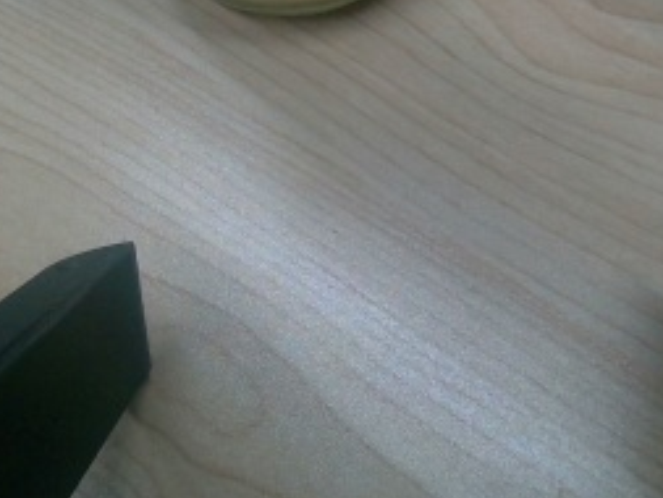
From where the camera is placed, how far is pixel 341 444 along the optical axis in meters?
0.091

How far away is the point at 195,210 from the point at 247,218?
0.010 metres

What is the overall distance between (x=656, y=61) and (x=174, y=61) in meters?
0.107

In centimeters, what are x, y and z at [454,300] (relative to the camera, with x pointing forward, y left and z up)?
(9.9, -2.2, -0.9)

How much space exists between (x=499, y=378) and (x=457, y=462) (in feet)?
0.049

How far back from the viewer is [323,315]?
0.328 feet

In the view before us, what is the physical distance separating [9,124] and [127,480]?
0.260 ft

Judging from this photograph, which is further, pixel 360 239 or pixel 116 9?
pixel 116 9

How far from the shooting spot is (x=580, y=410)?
3.55 inches

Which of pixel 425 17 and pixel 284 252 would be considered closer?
pixel 284 252

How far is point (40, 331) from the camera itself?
6.8cm

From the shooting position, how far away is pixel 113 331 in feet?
0.266

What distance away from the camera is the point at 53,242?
109 mm

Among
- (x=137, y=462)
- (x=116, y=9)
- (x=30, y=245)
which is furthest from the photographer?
(x=116, y=9)

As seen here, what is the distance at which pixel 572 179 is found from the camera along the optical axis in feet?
0.354

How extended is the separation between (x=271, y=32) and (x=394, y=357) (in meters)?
0.079

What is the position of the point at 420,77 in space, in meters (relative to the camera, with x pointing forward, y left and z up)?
(0.121, -0.019, 0.037)

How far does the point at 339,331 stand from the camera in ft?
0.323

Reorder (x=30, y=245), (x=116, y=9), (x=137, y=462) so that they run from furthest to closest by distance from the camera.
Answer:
(x=116, y=9)
(x=30, y=245)
(x=137, y=462)

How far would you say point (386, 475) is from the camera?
0.290 feet

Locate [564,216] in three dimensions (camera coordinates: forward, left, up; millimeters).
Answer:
(105, -44, 6)

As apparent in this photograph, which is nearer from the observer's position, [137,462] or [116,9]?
[137,462]
